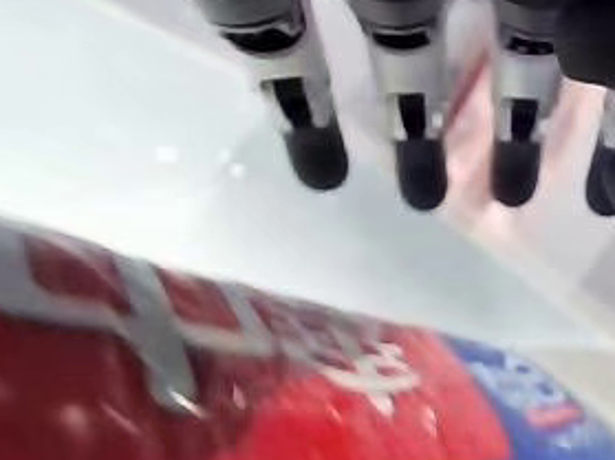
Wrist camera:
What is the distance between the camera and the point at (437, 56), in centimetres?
13.0 cm.
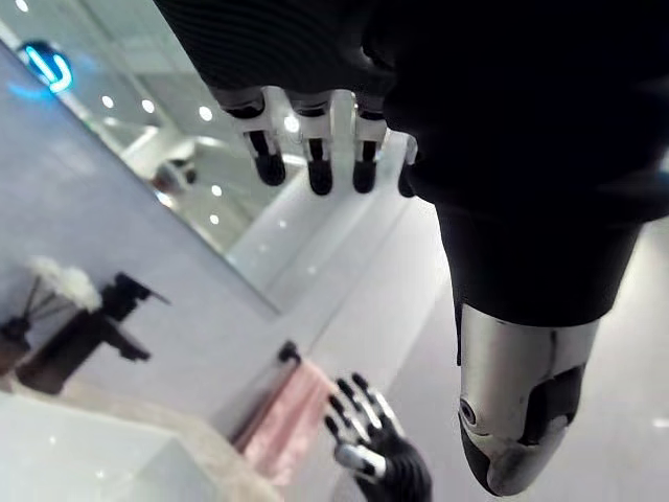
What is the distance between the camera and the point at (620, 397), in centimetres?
105.1 cm.
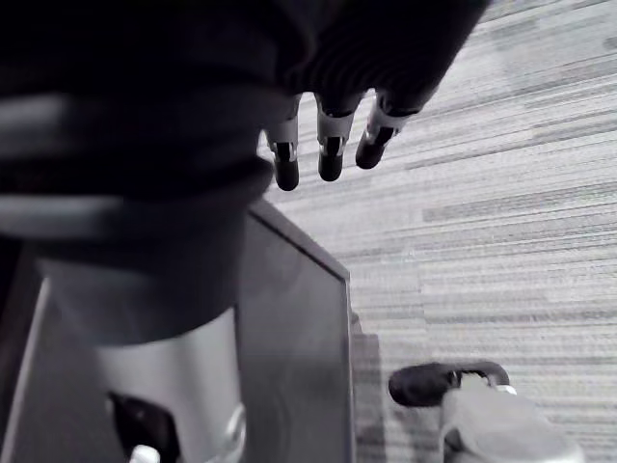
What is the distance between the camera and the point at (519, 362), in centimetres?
51.4 cm.
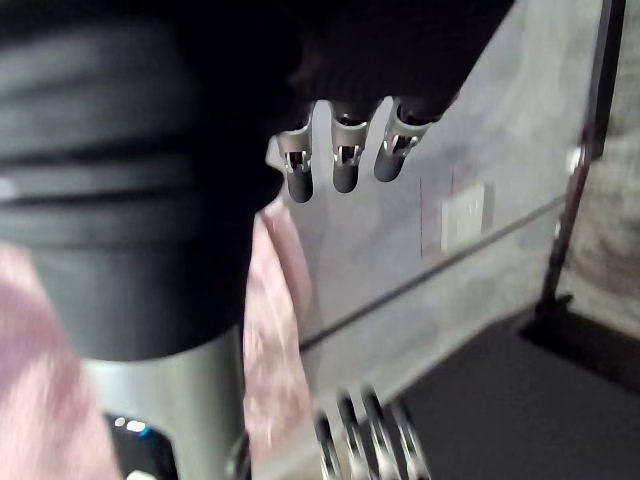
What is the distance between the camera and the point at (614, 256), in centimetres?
58.6 cm.
